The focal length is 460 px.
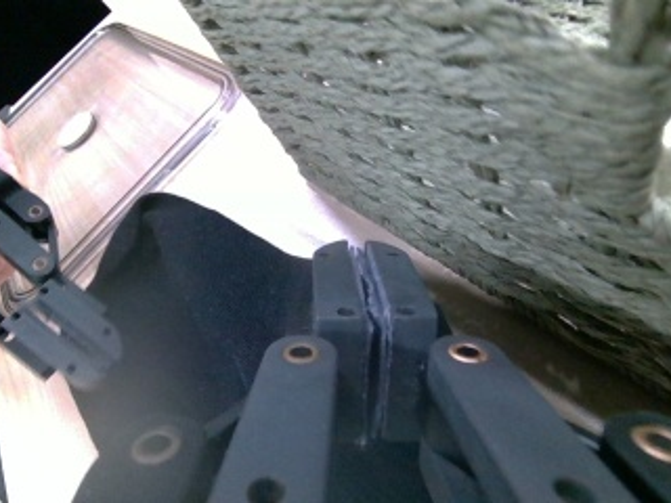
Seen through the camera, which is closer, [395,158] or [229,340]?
[395,158]

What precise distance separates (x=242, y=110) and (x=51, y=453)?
0.208 meters

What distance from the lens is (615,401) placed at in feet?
0.414

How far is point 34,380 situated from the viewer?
9.11 inches

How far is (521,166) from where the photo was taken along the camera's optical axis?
89mm

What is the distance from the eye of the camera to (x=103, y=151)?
0.327 m

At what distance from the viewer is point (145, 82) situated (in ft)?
1.166

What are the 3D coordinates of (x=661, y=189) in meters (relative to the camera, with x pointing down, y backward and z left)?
(-0.010, -0.075, -0.053)

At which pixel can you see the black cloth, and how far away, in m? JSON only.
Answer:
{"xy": [196, 304], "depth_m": 0.190}

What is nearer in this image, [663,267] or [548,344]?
[663,267]

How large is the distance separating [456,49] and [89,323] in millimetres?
150

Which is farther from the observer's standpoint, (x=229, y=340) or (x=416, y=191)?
(x=229, y=340)

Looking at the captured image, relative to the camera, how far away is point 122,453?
53 mm

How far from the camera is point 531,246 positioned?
0.110 meters

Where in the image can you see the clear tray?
[133,116]

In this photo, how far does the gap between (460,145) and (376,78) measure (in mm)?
24

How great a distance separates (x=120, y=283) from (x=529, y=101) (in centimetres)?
19.8

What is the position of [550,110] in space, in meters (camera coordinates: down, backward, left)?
(-0.022, -0.071, -0.033)

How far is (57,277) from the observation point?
0.165m
